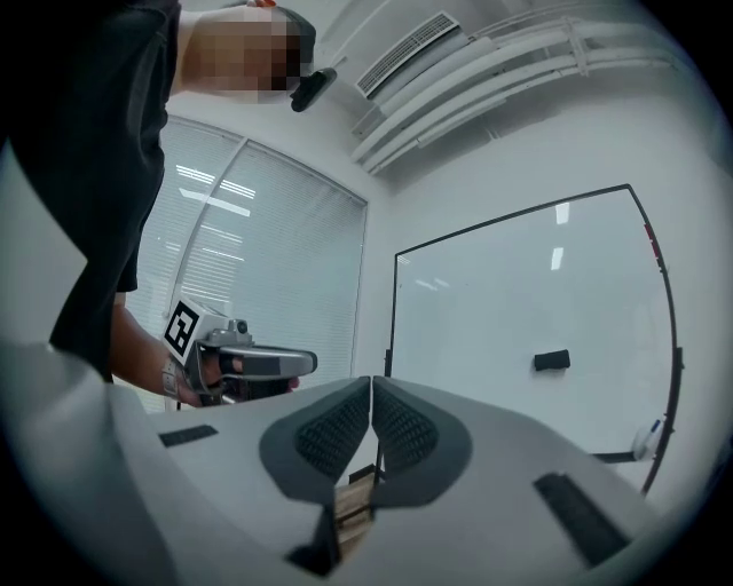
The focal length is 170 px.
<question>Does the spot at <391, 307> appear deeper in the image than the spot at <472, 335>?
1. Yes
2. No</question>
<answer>1.</answer>
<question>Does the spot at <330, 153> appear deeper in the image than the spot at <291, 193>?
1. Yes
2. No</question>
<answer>1.</answer>
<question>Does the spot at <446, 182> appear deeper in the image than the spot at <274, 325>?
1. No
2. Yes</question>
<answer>2.</answer>
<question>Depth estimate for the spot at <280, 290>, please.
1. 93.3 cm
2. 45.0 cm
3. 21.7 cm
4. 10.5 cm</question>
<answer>1.</answer>
